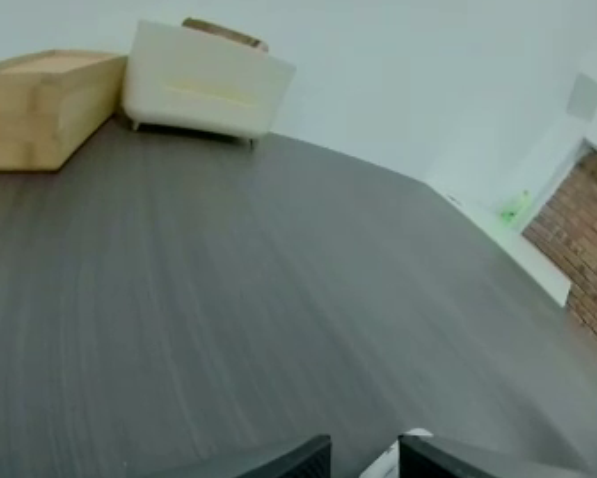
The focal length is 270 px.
Input: Is the tray at (206, 79) further away from the camera than the spot at (228, 290)?
Options: No | Yes
Output: Yes
Input: Is the spot at (409, 221) further away from the camera than the spot at (260, 418)?
Options: Yes | No
Output: Yes
Input: Is the spot at (379, 356) further away from the camera than the spot at (182, 244)?
Options: Yes | No
Output: No
Input: Is the spot at (503, 205) further away from the camera than the spot at (297, 130)?
Options: No | Yes
Output: Yes
Input: The spot at (503, 205) is how far from the tray at (206, 79)?
Options: 1.555 m | 0.797 m | 0.408 m
Output: 1.555 m
